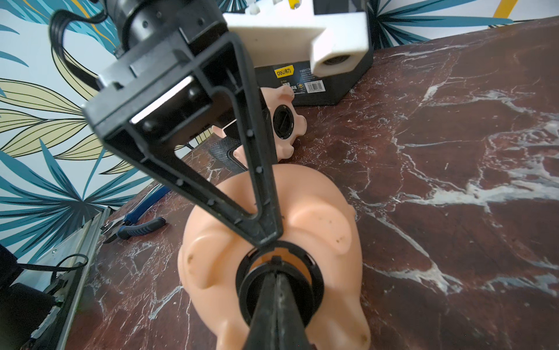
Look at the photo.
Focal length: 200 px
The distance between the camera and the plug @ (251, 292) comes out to 8.3cm.
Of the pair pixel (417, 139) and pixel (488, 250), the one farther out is pixel (417, 139).
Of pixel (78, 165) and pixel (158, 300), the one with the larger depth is pixel (78, 165).
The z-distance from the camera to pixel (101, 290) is 29.5cm.
